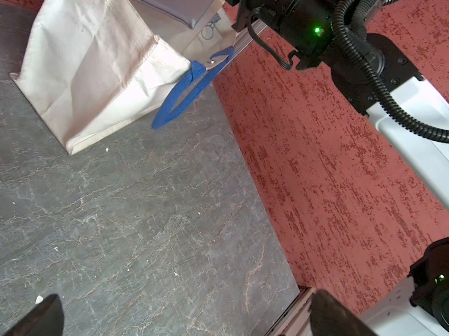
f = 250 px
(1) The gripper needs to line up with the bag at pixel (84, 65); what side-to-side move does that take, in cm? A rough figure will do. Answer in JSON. Count left as positive.
Solution: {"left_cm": 14}
(2) find the forward offset of the bag from the fingertips along the tool axis
(Unit: cm) A rough figure will do. Answer in JSON.
Solution: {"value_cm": 30}
(3) Camera frame question: should the TCP go up or down to point at the bag? Answer in JSON.
Solution: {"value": "up"}
